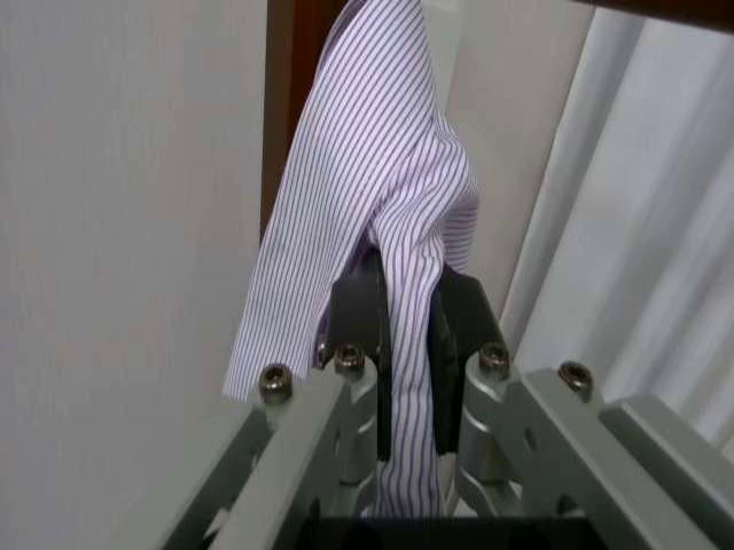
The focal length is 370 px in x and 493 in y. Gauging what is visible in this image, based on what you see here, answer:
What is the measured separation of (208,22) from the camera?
26.9 cm

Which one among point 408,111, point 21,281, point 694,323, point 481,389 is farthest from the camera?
point 694,323

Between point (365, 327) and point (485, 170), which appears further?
point (485, 170)

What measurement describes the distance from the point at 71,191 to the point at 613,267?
21.17 inches

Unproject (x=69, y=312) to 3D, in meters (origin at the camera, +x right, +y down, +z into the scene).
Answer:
(-0.230, 0.021, 0.291)

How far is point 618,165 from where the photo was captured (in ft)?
1.390

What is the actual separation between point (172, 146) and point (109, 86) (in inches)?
1.87

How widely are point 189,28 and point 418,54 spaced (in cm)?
21.2

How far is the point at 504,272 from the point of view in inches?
21.15

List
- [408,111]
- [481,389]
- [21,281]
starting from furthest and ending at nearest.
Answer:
[21,281] → [408,111] → [481,389]

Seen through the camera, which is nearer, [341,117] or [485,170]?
[341,117]

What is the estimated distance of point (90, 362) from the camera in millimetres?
311

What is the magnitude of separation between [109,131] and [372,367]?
0.267m

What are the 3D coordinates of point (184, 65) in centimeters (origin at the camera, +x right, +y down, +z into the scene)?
(-13.0, -11.5, 27.1)

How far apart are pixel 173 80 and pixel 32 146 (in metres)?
0.095

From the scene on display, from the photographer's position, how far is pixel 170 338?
33.7 cm

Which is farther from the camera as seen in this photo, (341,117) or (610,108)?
(610,108)

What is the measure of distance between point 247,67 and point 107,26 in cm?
9.0

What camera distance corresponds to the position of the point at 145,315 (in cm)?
32.0

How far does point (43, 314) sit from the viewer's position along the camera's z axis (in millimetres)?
282

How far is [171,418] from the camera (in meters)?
0.367

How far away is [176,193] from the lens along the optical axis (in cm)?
29.9

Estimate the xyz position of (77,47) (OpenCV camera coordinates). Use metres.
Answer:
(-0.185, -0.111, 0.240)
